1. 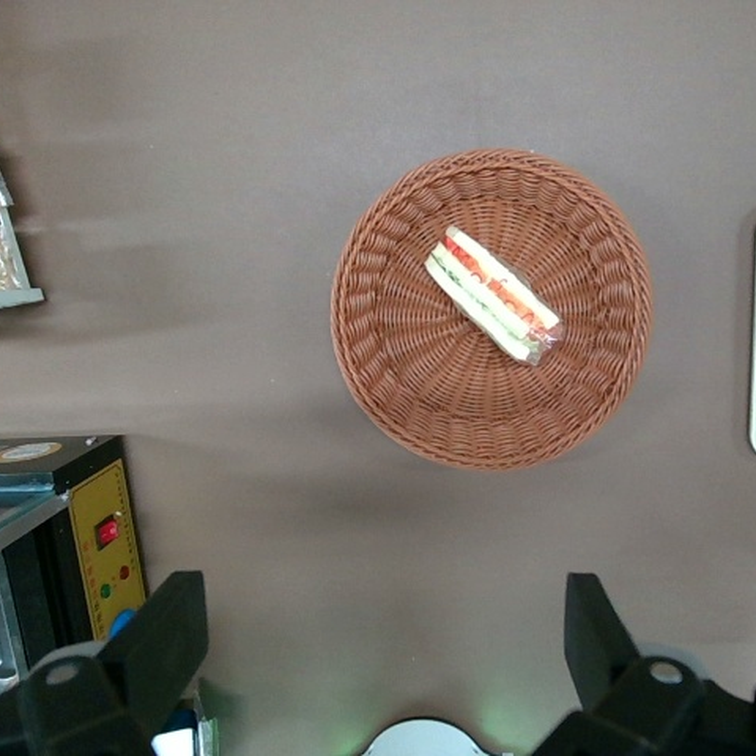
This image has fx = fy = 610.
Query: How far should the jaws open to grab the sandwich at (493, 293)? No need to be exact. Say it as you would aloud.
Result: Five centimetres.
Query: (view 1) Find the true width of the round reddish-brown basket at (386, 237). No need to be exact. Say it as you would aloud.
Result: Twenty-nine centimetres.
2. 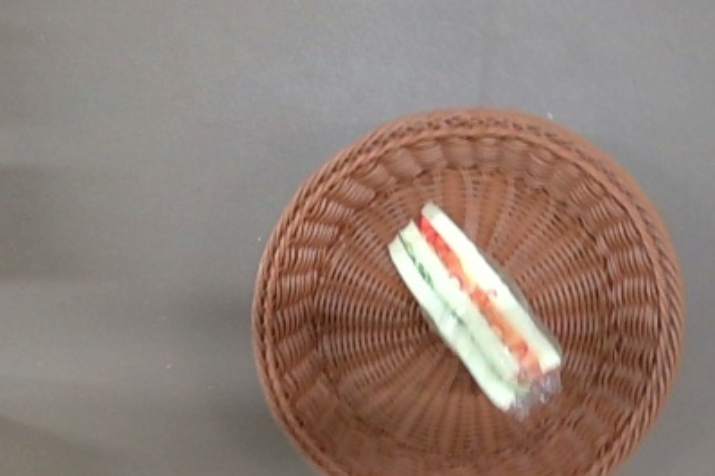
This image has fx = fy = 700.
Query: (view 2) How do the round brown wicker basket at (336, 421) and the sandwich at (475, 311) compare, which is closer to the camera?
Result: The sandwich.
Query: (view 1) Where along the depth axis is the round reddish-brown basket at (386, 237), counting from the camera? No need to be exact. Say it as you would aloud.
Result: Fifty-seven centimetres.
